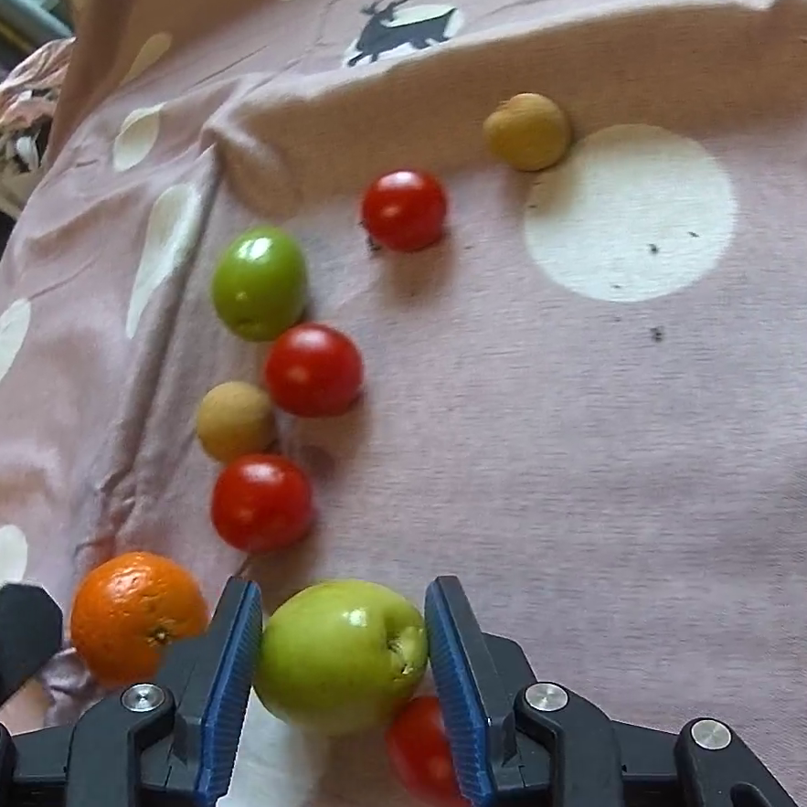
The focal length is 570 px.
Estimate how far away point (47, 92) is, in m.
0.50
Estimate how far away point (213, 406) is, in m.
0.17
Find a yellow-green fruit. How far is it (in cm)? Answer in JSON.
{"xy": [235, 416], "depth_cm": 16.8}
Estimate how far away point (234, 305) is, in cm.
17.9
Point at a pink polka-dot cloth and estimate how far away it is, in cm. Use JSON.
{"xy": [722, 399], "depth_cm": 11.1}
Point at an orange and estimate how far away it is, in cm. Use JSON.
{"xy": [138, 601], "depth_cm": 14.4}
